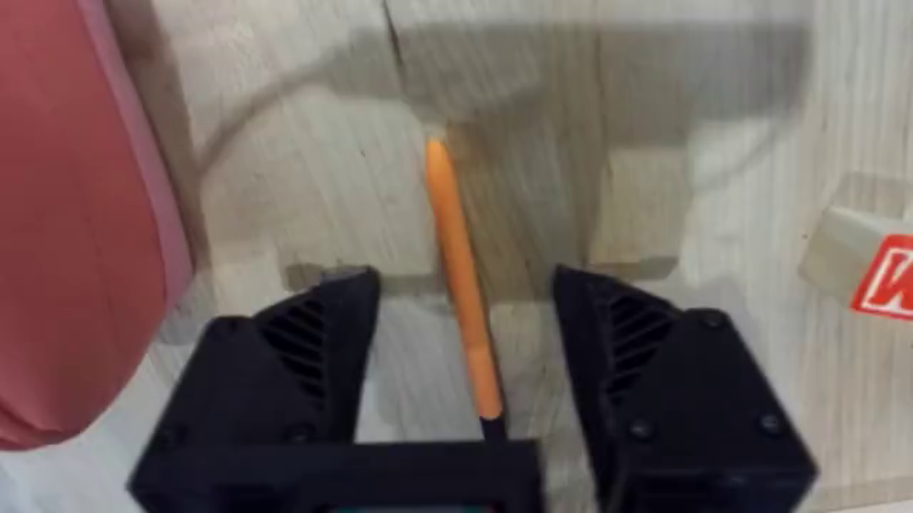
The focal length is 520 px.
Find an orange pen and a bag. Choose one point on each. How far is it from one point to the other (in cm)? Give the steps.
Orange pen: at (462, 271), depth ≈ 19.7 cm
Bag: at (72, 214), depth ≈ 13.6 cm
Offset across the image ≈ 10.4 cm
Depth offset = 19.7 - 13.6 = 6.1 cm
Straight-line distance = √(offset across the image² + depth offset²) = √(10.4² + 6.1²) = 12.1 cm
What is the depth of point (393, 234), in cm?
20.0
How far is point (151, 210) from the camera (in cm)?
16.9
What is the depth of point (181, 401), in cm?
11.6
